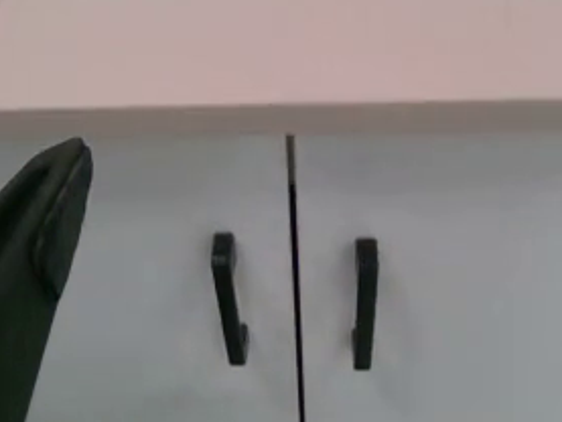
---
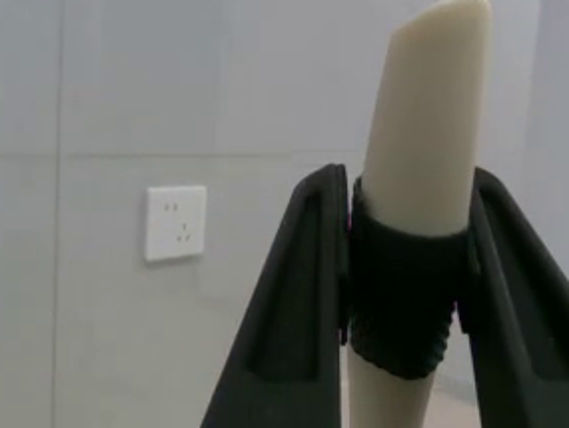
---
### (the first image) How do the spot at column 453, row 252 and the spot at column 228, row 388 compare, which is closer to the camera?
The spot at column 453, row 252

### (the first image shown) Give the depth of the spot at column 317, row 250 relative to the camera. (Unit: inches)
About 13.7 inches

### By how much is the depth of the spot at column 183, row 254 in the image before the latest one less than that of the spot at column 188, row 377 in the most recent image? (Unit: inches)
16.2 inches

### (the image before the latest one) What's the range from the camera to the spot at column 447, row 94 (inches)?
About 11.0 inches

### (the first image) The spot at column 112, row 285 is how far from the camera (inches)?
About 14.6 inches

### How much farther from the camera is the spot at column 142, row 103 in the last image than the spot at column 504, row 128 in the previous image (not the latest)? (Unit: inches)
14.5 inches

